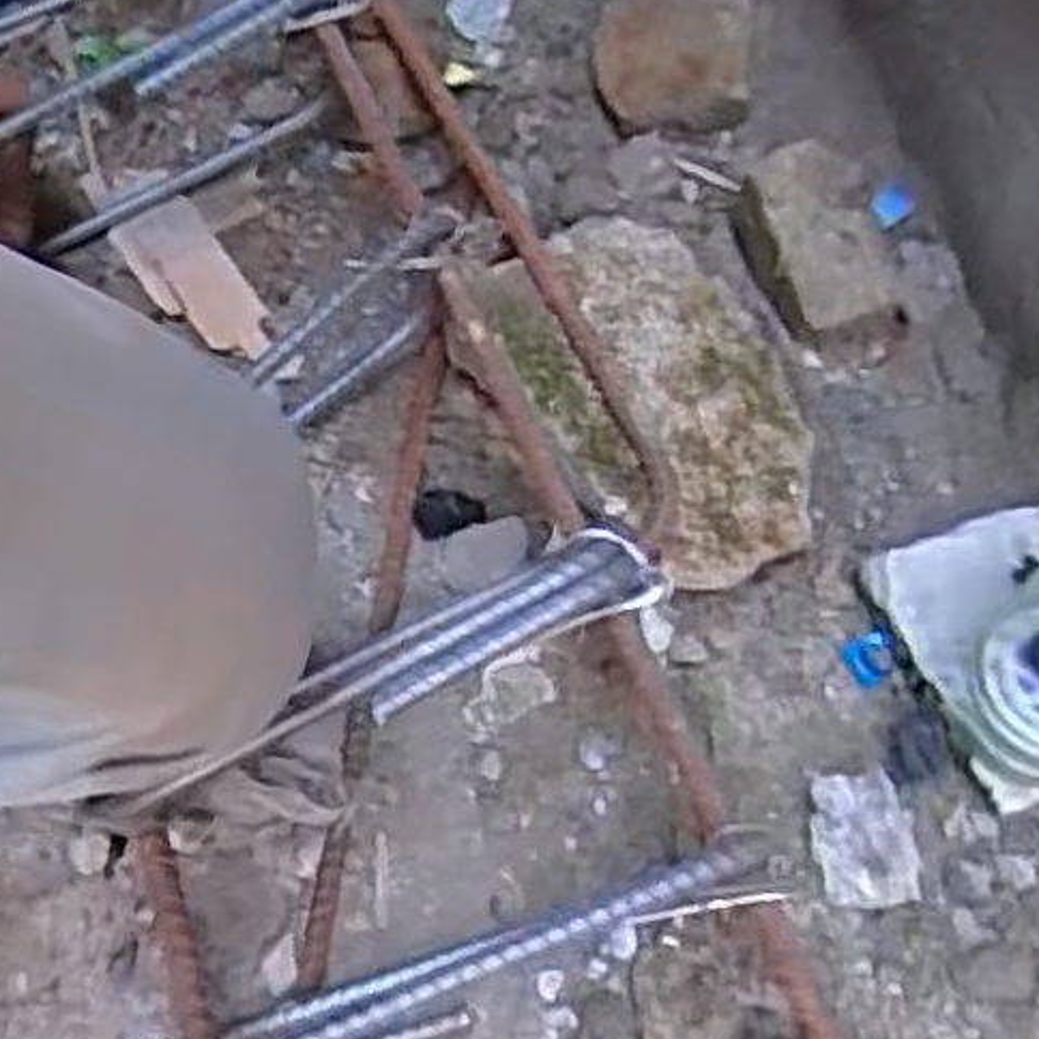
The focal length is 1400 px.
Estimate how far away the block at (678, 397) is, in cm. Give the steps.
Edges: (563, 230), (765, 568)
Real size ≈ 16.7 cm
Size in the image = √((765 - 563)² + (568 - 230)²) = 394 px
Distance from the camera = focal length × real size / size in the image = 1400 × 16.7 / 394 = 59.3 cm
